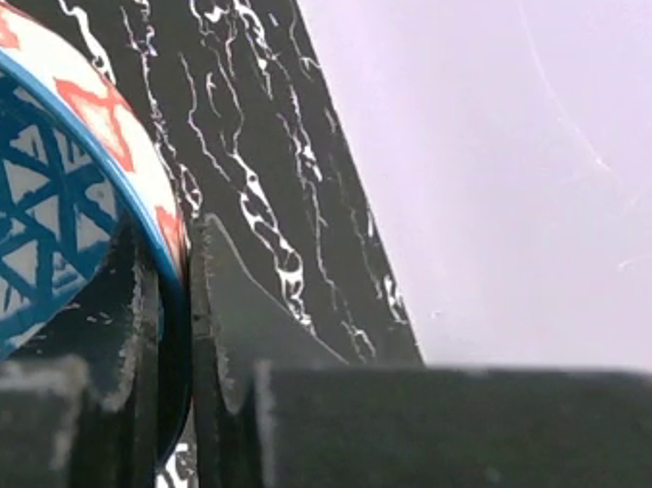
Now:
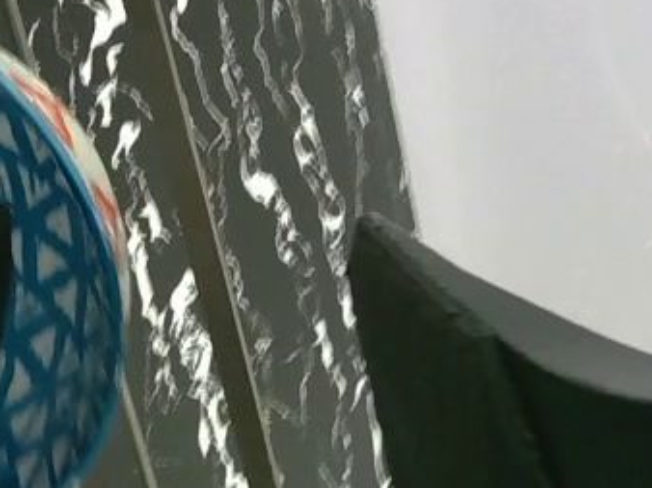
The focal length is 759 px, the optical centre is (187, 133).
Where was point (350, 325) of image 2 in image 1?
hidden
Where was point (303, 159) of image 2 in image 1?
[253, 218]
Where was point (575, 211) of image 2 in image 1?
[544, 240]
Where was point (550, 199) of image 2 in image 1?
[519, 231]
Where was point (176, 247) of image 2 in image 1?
hidden
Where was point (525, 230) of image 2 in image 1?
[501, 264]
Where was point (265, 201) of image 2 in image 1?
hidden
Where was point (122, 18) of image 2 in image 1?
hidden
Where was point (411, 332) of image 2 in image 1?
on the gripper
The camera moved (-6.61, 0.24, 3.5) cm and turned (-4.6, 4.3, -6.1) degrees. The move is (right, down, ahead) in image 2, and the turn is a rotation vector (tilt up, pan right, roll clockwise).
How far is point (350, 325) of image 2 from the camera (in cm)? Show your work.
In image 1: hidden, so can't triangulate
Depth ≈ 46.5 cm
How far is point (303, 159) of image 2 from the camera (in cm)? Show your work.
In image 1: (253, 218)
Lens distortion: small
Corrected for the turn = (253, 218) rotated by (4.6, -4.3, 6.1) degrees = (190, 160)
Disparity in x = 190 - 303 = -113 px
Pixels from centre = 190 - 187 = 3 px
Depth = (focal length · move right - pixels from centre · move ahead) / disparity = (759 · (-6.61) - 3 · 3.5) / (-113) = (-5016.99 - 10.5) / (-113) = -5027.49 / (-113) = 44.5 cm
